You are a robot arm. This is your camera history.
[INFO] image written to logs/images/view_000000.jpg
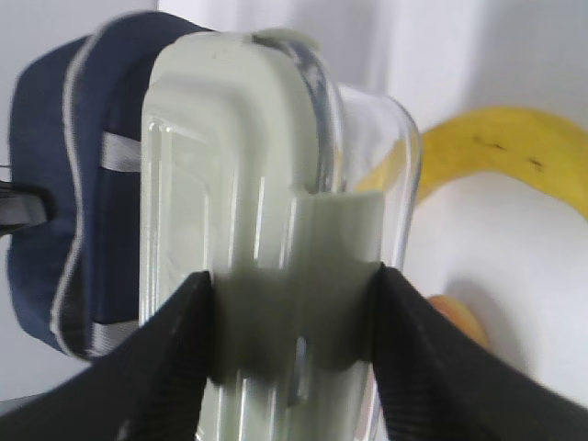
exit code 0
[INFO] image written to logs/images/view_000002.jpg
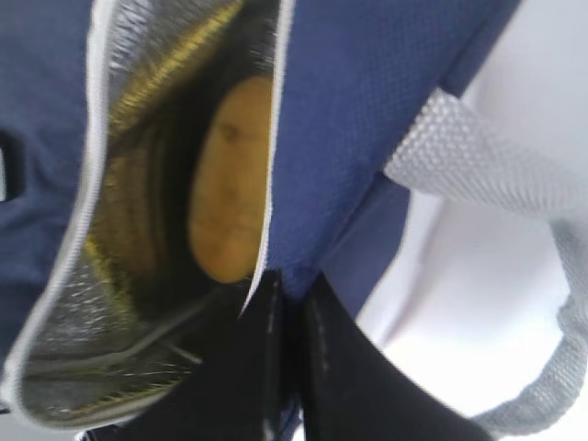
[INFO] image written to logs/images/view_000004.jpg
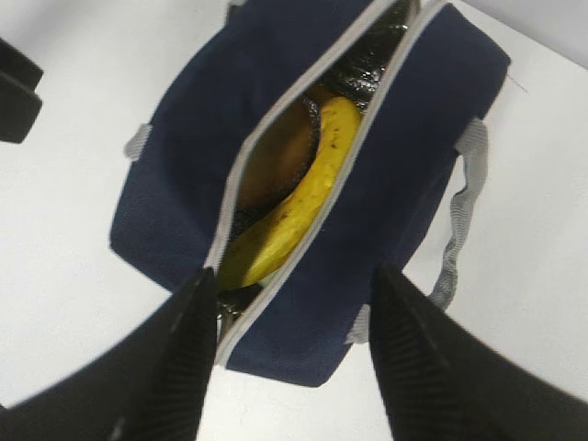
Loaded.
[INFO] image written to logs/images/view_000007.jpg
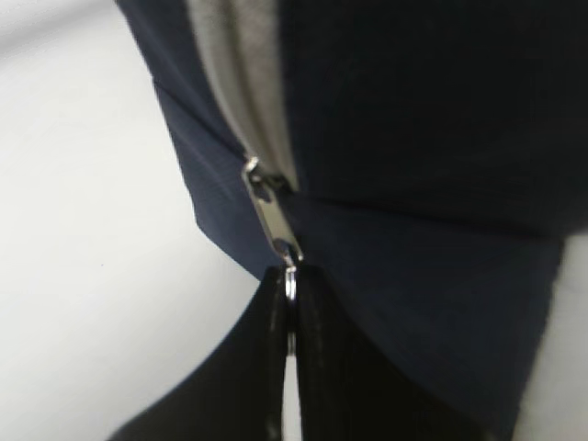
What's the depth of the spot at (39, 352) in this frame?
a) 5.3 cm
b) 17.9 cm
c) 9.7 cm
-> b
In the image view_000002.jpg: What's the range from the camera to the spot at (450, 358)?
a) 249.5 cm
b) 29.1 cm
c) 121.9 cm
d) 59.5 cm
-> b
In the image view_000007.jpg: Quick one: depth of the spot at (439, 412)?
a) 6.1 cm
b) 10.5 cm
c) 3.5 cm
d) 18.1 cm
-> a
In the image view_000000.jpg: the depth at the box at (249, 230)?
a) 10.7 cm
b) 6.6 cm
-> a
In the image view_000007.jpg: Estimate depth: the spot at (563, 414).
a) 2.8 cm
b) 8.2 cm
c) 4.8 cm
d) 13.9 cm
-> d
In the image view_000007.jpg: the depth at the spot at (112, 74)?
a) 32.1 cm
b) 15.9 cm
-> a
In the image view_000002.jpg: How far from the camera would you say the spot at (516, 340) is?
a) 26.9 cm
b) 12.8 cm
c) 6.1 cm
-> a
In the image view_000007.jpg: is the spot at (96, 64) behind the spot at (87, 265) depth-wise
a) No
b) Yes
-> b
